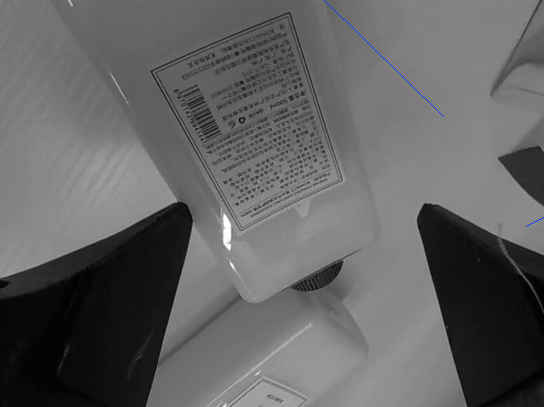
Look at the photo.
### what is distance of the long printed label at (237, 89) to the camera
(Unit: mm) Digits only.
135

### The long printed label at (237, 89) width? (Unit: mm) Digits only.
47

